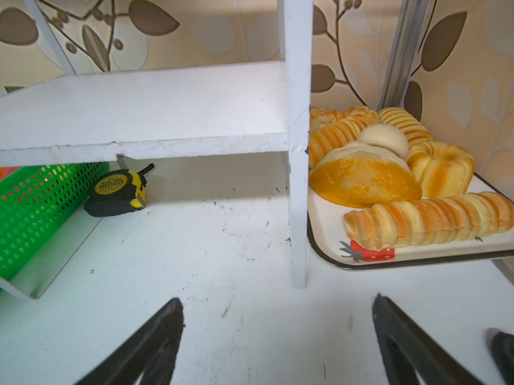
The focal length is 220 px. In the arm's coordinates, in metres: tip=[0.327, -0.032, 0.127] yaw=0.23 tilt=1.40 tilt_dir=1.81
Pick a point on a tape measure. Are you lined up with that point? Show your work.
Tape measure: pixel (117, 193)
Where the gripper would land, going straight down: below the picture
Gap right in the picture ≈ -0.225 m
Gap up in the picture ≈ 0.193 m
Picture right, in the arm's axes = (cos(yaw), sin(yaw)) = (cos(0.23), sin(0.23)) = (0.974, 0.228)
Picture up, in the arm's axes = (-sin(yaw), cos(yaw)) = (-0.228, 0.974)
Move = gap right * picture right + gap up * picture up = -0.225 * (0.974, 0.228) + 0.193 * (-0.228, 0.974) = (-0.263, 0.137) m
New position = tip + move = (0.327, -0.032) + (-0.263, 0.137) = (0.064, 0.105) m
Distance to move = sqrt((-0.263)^2 + 0.137^2) = 0.297 m
Lined up (within 0.02 m)? 0.297 >= 0.02, so no
